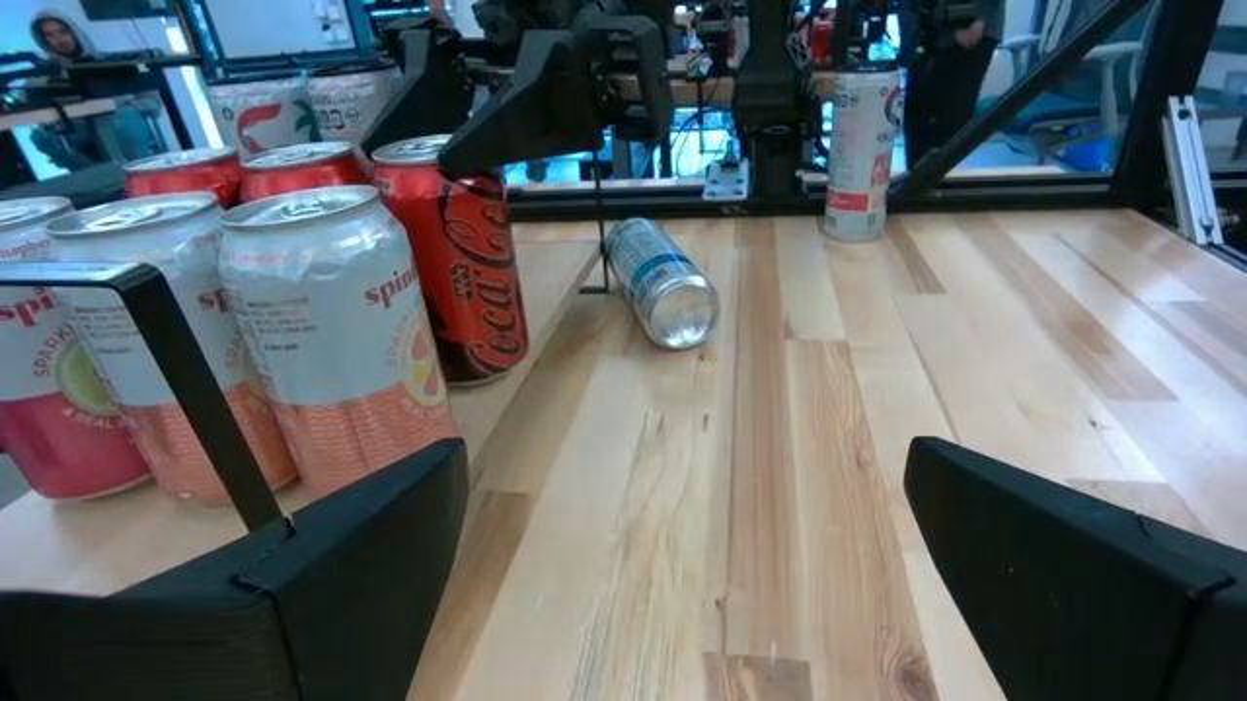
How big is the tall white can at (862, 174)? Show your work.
Physical span ~ 16.0 cm
Edge pixels: (858, 241), (869, 70)
Apparent span = sqrt((869 - 858)**2 + (241 - 70)**2) = 171 px
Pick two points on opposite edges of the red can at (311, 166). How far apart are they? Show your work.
Physical span ~ 5.3 cm
Edge pixels: (245, 177), (355, 160)
Apparent span = sqrt((355 - 245)**2 + (177 - 160)**2) = 111 px
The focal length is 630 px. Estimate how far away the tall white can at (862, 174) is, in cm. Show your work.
Distance from the camera = focal length * physical span / apparent span = 630 * 16.0 / 171 = 58.9 cm
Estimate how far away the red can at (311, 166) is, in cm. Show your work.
Distance from the camera = focal length * physical span / apparent span = 630 * 5.3 / 111 = 30.1 cm
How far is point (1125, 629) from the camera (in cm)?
6.6
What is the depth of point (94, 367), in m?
0.25
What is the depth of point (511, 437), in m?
0.40
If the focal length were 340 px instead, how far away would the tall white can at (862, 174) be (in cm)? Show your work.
Distance from the camera = focal length * physical span / apparent span = 340 * 16.0 / 171 = 31.8 cm
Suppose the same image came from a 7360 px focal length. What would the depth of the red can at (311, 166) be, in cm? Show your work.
Distance from the camera = focal length * physical span / apparent span = 7360 * 5.3 / 111 = 351.4 cm
